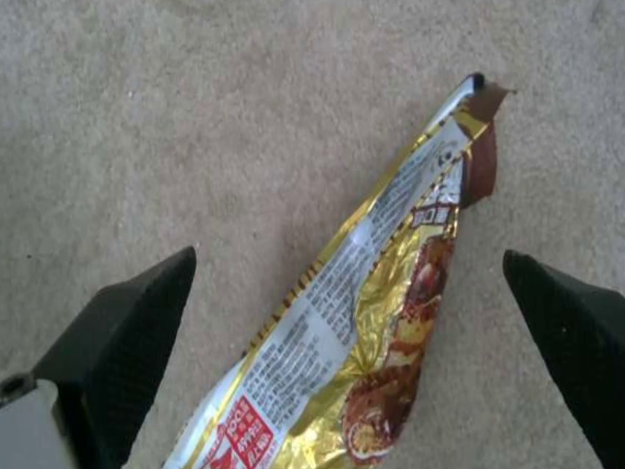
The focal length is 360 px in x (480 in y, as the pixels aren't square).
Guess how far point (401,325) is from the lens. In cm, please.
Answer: From where the picture was taken, point (401,325) is about 16.9 cm away.
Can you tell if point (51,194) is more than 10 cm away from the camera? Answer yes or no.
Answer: Yes
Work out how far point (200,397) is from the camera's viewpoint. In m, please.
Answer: Seen from the camera, point (200,397) lies at a depth of 0.192 m.
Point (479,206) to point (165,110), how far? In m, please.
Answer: As the crow flies, point (479,206) to point (165,110) is 0.188 m.
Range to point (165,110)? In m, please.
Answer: In this image, the depth of point (165,110) is roughly 0.220 m.
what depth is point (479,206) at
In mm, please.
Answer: Seen from the camera, point (479,206) lies at a depth of 192 mm.
